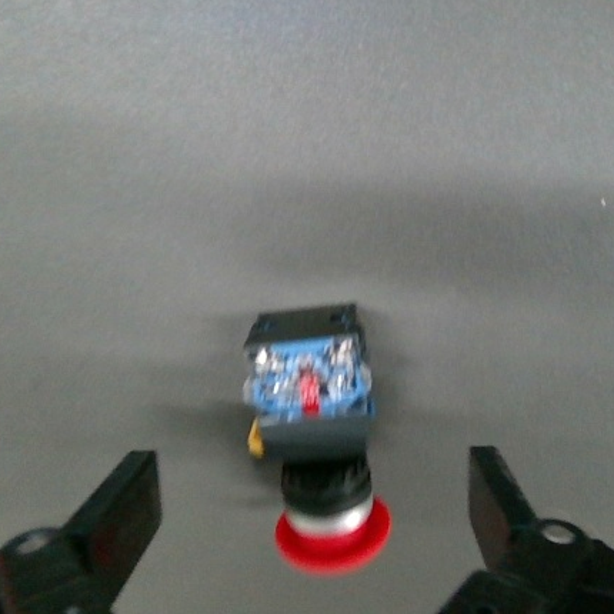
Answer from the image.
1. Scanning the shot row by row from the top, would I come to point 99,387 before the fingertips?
Yes.
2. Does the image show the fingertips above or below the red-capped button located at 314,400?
In the image, the fingertips are below the red-capped button located at 314,400.
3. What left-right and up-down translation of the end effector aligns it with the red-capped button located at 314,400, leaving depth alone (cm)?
That's 0.0 cm left and 2.7 cm up.
